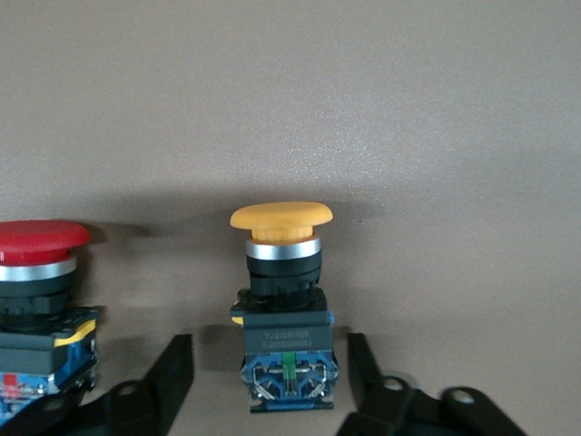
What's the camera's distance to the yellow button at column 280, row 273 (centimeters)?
about 13.5 cm
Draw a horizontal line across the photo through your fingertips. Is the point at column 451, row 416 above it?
no
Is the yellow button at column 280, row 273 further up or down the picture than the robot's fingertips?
up
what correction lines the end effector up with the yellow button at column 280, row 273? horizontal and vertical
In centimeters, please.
0.6 cm right, 4.2 cm up
